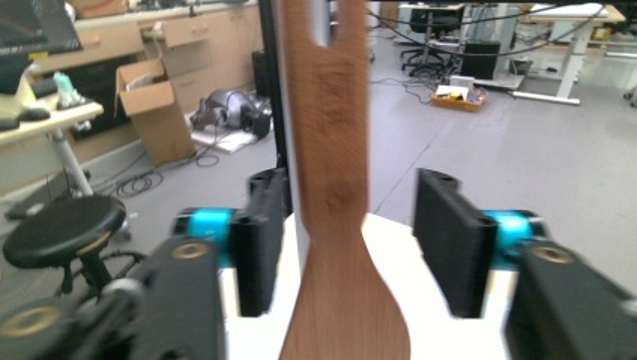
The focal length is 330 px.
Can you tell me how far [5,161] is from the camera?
145.8cm

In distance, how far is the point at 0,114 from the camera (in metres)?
1.13

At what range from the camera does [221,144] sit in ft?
7.48

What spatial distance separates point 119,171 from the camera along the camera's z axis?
2.11 meters

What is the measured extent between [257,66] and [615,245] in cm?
283.4

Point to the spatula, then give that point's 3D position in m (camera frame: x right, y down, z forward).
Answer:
(335, 186), at (0.005, 0.002, 0.098)

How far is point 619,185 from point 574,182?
0.20 metres

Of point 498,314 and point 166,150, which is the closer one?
point 498,314

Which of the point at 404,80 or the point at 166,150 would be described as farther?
the point at 404,80

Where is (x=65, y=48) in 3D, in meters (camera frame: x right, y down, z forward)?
(-1.104, -0.574, 1.410)

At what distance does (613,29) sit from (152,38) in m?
4.96

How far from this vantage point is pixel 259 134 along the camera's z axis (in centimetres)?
238.3

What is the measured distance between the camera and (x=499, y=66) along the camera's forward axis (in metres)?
3.19

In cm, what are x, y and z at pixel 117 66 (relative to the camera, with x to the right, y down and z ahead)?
(-140.1, -79.3, 225.8)

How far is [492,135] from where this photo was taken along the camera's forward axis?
2257mm

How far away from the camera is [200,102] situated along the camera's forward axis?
2600 millimetres

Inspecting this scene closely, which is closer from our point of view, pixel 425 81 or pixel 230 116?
pixel 230 116

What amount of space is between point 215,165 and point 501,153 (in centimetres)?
181.5
